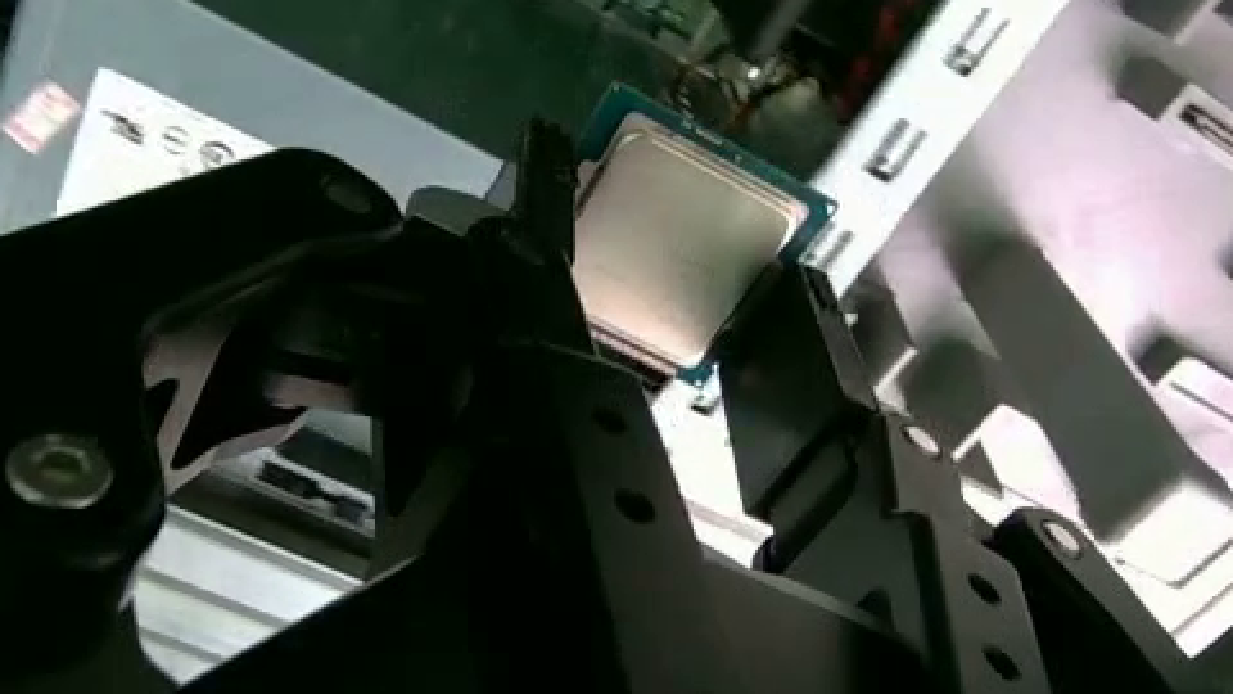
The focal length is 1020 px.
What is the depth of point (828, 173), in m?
0.18
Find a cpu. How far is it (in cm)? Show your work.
Pixel: (676, 242)
Endpoints: (610, 342), (724, 141)
Size in pixels = sqrt((724 - 610)^2 + (342 - 141)^2) = 231 px
True size ≈ 3.5 cm
Depth = focal length * true size / size in pixels = 1020 * 3.5 / 231 = 15.5 cm
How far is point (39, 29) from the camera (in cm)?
18.4
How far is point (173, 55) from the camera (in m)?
0.19
